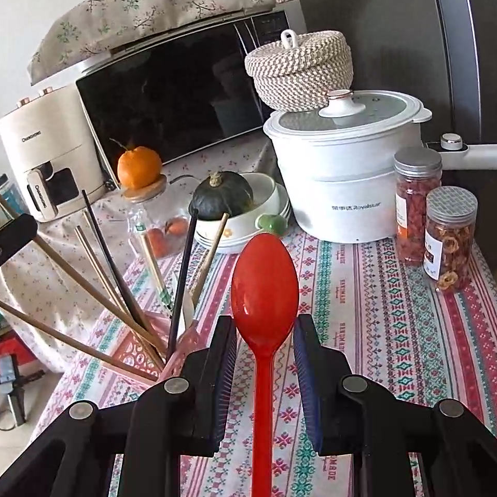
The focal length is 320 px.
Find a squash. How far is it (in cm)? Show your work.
Location: (222, 193)
Edge pixels: (190, 201), (251, 188)
Apparent size = sqrt((251 - 190)**2 + (201 - 188)**2) = 62 px
Real size ~ 10.1 cm
Distance from the camera = focal length * real size / apparent size = 320 * 10.1 / 62 = 52.1 cm
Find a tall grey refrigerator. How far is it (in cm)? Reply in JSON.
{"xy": [459, 8], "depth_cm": 33.6}
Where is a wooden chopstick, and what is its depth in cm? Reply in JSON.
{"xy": [153, 338], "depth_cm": 29.7}
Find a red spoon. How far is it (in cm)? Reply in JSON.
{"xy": [265, 285], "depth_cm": 12.0}
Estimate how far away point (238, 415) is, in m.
0.296
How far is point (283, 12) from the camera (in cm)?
53.3
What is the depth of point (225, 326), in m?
0.110
